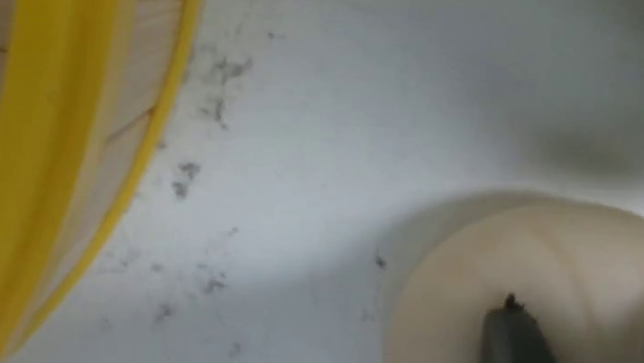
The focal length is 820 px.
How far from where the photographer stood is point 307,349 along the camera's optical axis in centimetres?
14.9

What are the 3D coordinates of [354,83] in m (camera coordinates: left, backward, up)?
(-0.005, -0.139, 0.017)

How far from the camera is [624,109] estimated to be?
13.9cm

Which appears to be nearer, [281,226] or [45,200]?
[45,200]

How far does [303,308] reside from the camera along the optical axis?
147 mm

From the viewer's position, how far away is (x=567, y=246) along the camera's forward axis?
0.132m

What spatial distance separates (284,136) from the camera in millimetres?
141

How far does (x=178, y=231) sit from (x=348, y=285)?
0.032m

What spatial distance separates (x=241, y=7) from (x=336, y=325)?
0.059 meters

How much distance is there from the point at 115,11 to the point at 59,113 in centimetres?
1.1

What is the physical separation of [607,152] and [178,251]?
76 mm

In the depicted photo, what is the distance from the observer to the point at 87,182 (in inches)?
3.29

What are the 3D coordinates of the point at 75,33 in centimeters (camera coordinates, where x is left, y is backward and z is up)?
(2.2, -7.3, 1.3)

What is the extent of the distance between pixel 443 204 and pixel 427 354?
0.084 ft

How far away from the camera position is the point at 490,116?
0.459 ft

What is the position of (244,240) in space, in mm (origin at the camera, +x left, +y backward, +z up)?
(14, -145, -11)

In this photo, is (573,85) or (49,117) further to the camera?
(573,85)

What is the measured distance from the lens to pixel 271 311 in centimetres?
14.7

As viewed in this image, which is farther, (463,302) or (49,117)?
(463,302)

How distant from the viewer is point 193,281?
0.480ft

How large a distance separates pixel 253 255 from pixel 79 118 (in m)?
0.073
